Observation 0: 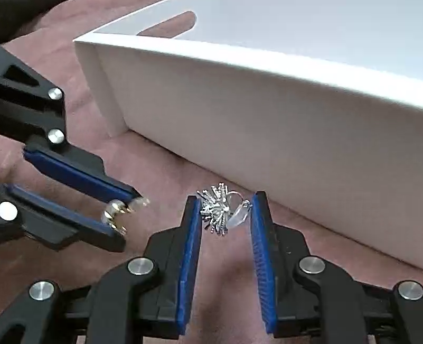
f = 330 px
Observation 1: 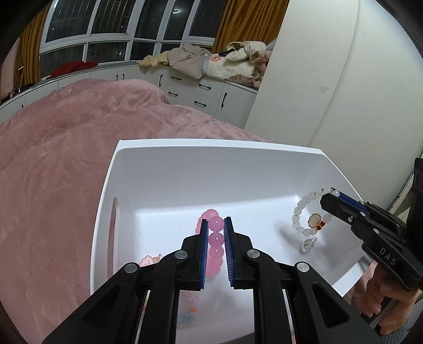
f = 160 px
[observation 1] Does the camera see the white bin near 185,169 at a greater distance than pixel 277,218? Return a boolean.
false

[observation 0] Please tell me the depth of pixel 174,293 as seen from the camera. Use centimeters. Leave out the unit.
8.0

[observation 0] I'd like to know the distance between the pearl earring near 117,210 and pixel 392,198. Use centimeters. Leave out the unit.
11.3

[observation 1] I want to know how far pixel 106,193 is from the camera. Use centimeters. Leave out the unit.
10.1

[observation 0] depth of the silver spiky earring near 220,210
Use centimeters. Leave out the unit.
12.4

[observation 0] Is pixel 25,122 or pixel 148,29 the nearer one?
pixel 25,122

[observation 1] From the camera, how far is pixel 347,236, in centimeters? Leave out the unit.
16.8

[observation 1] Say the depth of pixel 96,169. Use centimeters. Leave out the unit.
20.0

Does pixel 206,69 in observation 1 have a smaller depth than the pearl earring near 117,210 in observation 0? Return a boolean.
false

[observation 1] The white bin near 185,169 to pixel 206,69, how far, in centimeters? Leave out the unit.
129.2

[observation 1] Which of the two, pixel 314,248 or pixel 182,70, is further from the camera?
pixel 182,70

